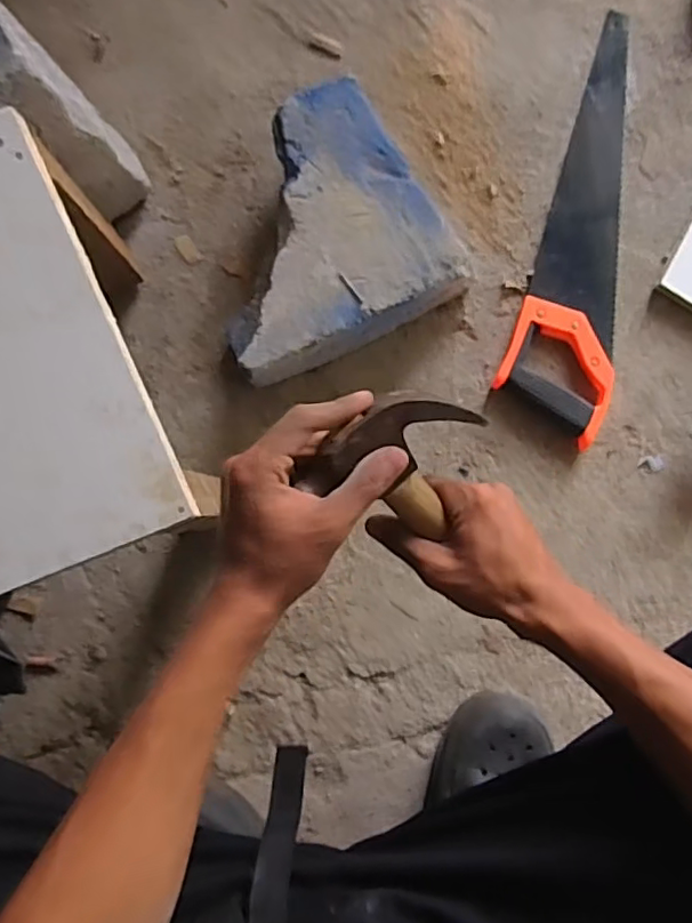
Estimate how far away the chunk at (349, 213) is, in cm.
62.0
